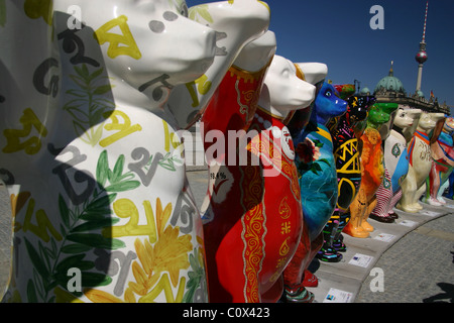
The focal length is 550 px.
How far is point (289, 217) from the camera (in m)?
3.587
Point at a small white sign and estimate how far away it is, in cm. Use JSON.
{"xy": [338, 296], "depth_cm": 483.7}
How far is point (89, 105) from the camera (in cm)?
265.7
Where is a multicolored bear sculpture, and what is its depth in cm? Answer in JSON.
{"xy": [260, 199], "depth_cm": 351.6}
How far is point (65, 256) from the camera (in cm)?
258.5
